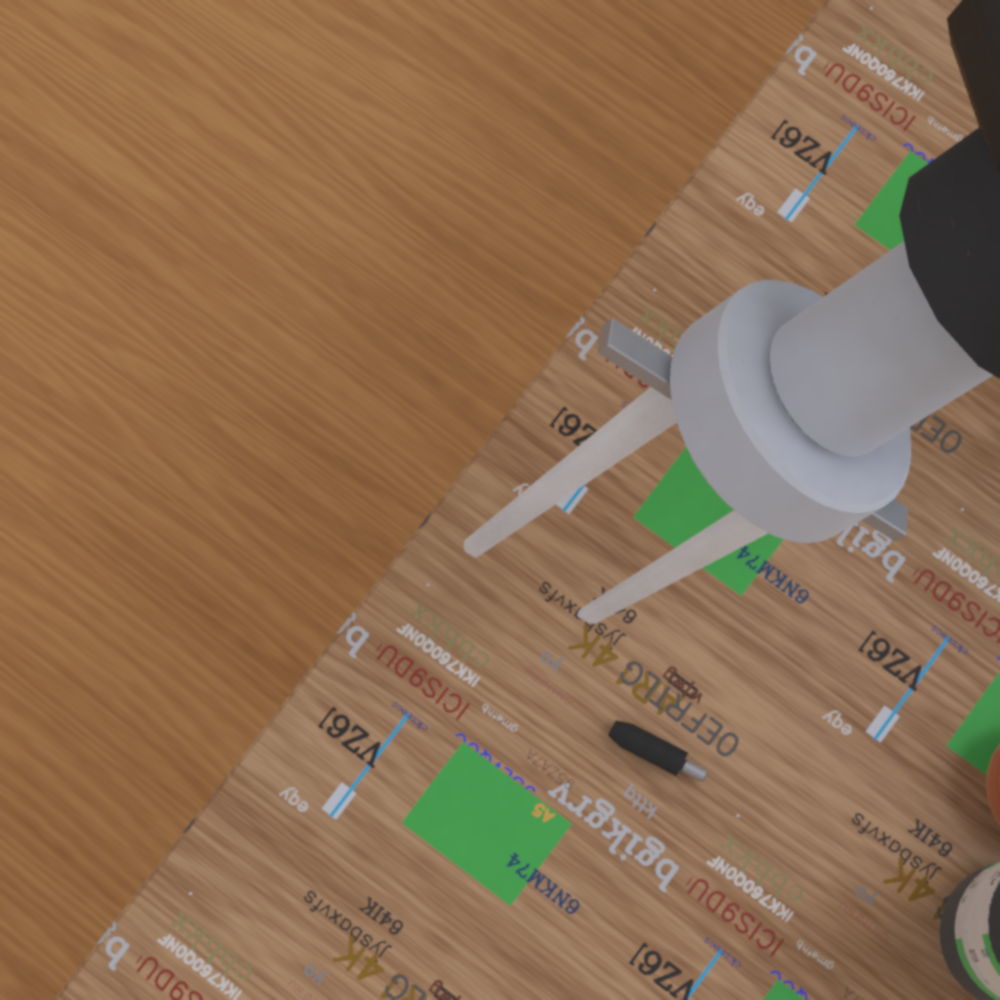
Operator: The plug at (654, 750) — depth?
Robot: Around 102.8 cm
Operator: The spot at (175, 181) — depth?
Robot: Around 180.4 cm
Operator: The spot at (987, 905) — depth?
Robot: Around 91.5 cm
